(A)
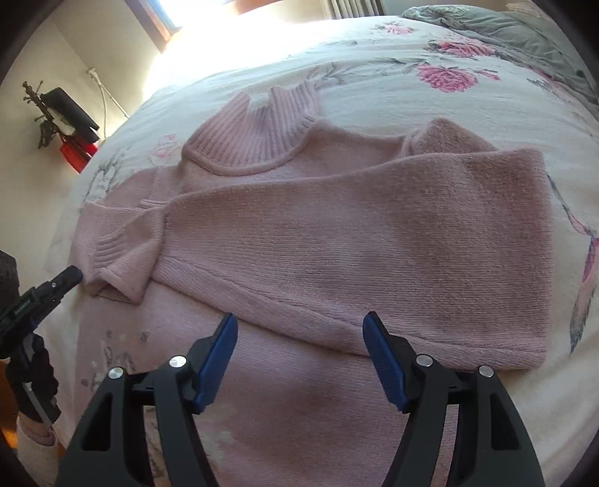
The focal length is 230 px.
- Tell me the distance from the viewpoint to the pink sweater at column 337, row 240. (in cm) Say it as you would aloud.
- sixteen centimetres
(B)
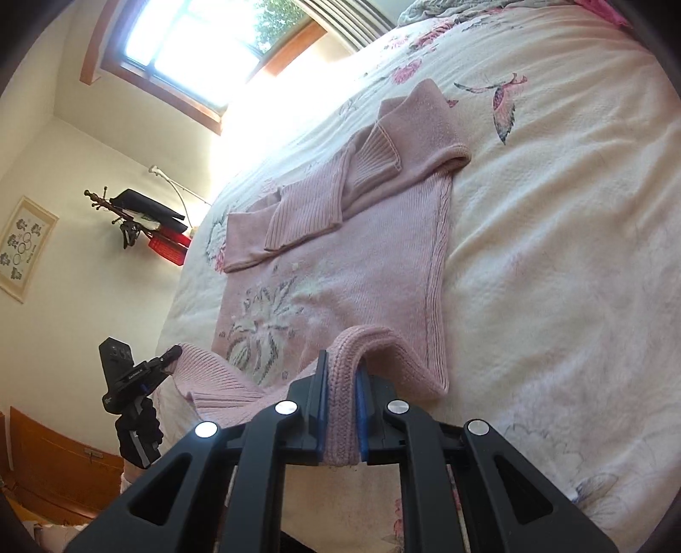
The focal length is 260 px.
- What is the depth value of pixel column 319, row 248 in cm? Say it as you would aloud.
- thirty-five centimetres
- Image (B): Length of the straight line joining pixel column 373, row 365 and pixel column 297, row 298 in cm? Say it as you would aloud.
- twenty-three centimetres
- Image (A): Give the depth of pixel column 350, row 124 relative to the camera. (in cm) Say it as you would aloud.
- nineteen centimetres
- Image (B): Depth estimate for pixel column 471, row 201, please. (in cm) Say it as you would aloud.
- twenty centimetres
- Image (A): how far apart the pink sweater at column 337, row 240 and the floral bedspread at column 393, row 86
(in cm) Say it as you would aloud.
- twenty centimetres
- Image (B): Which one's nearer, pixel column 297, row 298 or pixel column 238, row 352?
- pixel column 297, row 298
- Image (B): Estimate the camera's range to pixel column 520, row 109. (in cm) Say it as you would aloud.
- eighteen centimetres
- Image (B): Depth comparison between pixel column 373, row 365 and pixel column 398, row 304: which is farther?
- pixel column 398, row 304
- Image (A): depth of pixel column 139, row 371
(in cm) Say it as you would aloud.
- seventeen centimetres
